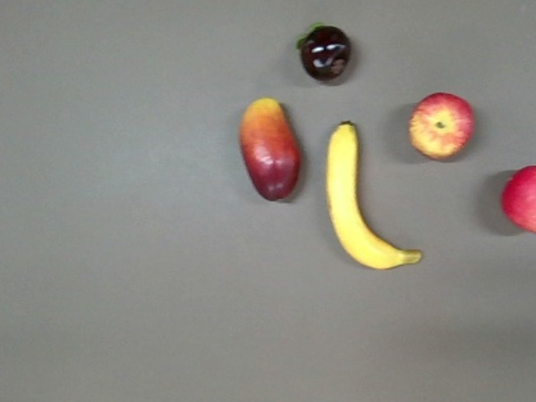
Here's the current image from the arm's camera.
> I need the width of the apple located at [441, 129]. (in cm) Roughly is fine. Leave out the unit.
7
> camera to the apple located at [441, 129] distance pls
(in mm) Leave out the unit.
549
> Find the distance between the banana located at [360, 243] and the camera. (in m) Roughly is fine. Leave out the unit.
0.61
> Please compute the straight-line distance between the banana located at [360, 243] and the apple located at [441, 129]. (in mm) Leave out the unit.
161
